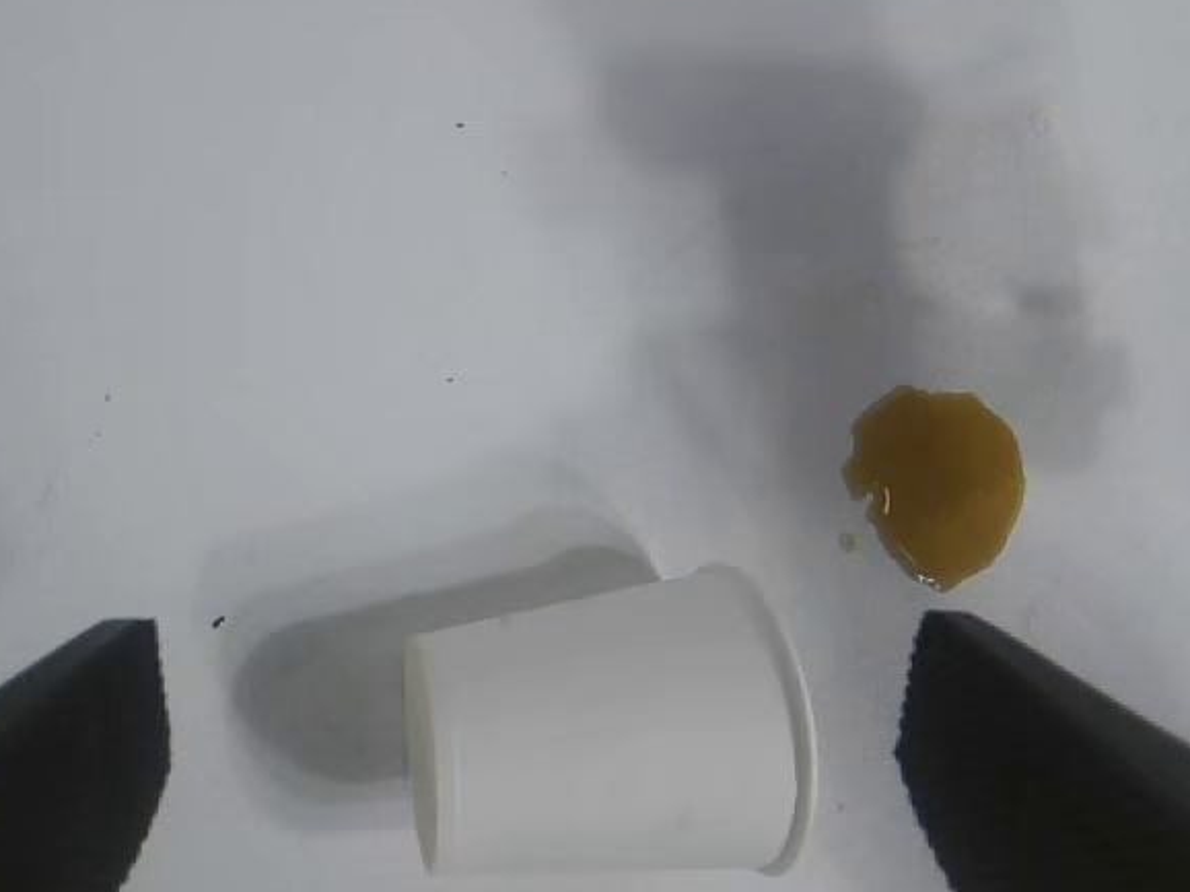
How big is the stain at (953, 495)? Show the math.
True size ≈ 6.1 cm
Opposite edges: (887, 393), (995, 559)
Apparent size = sqrt((995 - 887)^2 + (559 - 393)^2) = 198 px
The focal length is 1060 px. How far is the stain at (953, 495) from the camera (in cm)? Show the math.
Depth = focal length * true size / apparent size = 1060 * 6.1 / 198 = 32.7 cm
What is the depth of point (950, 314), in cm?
31.7
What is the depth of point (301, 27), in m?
0.24
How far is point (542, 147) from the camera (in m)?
0.27
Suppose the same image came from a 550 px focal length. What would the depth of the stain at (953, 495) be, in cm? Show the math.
Depth = focal length * true size / apparent size = 550 * 6.1 / 198 = 16.9 cm
